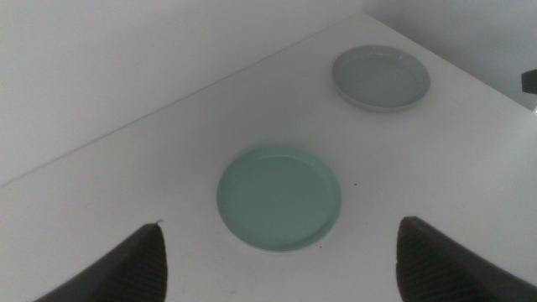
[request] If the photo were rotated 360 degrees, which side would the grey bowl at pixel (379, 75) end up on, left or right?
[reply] right
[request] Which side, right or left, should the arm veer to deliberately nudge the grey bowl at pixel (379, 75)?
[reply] right
